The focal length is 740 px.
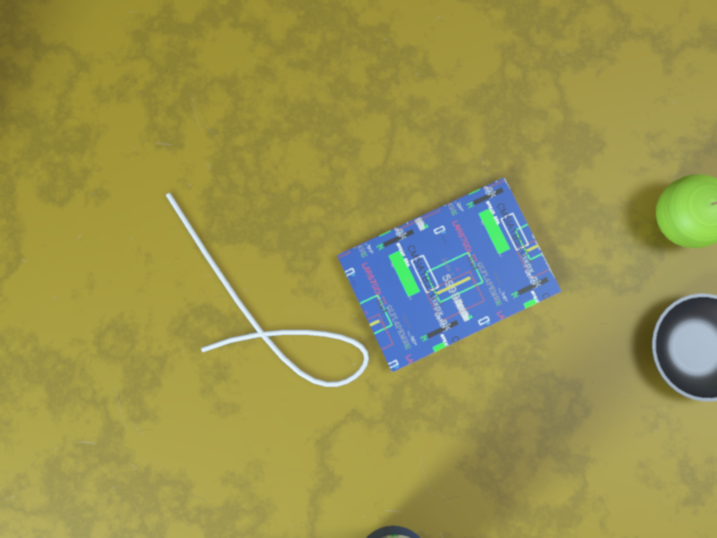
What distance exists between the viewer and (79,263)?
30.16 inches

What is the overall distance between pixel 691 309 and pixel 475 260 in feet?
0.750

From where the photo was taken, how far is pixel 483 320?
29.66 inches

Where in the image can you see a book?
(448, 274)

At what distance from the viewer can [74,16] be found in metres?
0.797

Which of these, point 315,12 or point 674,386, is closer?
point 674,386

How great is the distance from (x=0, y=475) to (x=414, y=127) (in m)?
0.553

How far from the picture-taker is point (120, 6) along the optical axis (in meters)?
0.799

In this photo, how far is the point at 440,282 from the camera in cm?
75.7

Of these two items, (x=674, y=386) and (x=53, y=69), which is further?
(x=53, y=69)

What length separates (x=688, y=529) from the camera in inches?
29.32

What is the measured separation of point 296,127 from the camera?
78.7 centimetres

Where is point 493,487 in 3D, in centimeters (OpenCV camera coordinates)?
(13.6, 22.1, 74.7)

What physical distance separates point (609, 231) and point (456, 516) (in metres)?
0.334

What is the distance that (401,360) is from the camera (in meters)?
0.748

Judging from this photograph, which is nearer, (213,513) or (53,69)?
(213,513)

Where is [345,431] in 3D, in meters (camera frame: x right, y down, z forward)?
(-0.013, 0.165, 0.751)

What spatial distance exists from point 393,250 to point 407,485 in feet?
0.782
